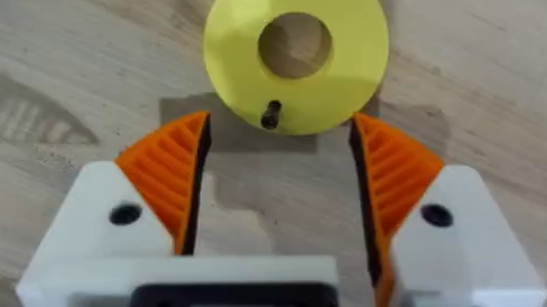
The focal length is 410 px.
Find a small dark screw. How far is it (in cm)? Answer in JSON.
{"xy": [272, 114], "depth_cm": 19.5}
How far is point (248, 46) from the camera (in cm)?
19.6
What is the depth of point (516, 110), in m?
0.219
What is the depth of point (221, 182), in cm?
23.9
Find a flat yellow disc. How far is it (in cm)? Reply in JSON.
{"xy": [296, 45], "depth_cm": 20.7}
